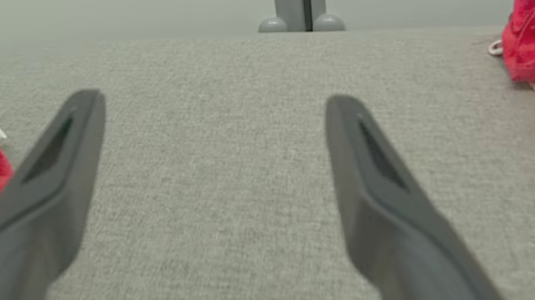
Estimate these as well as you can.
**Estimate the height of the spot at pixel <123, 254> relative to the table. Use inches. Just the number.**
0.0

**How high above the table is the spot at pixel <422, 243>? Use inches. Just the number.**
4.7

